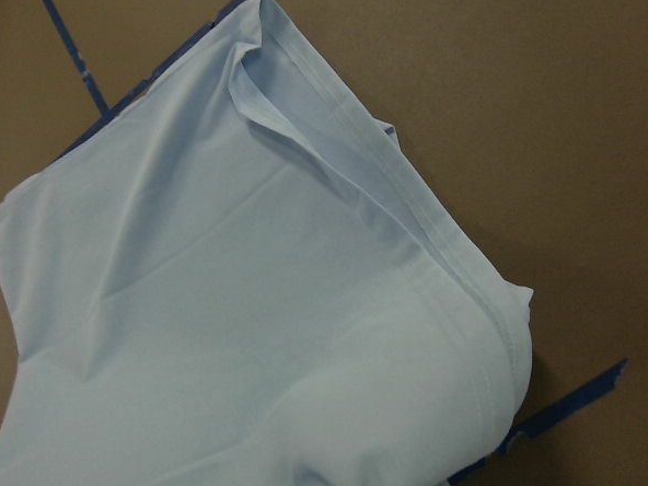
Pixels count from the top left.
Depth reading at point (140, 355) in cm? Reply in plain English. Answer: From where the picture was taken, point (140, 355) is about 37.7 centimetres away.
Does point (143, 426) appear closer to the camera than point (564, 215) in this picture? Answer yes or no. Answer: No
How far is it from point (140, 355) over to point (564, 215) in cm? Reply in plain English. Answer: Straight-line distance, point (140, 355) to point (564, 215): 30.8 centimetres.
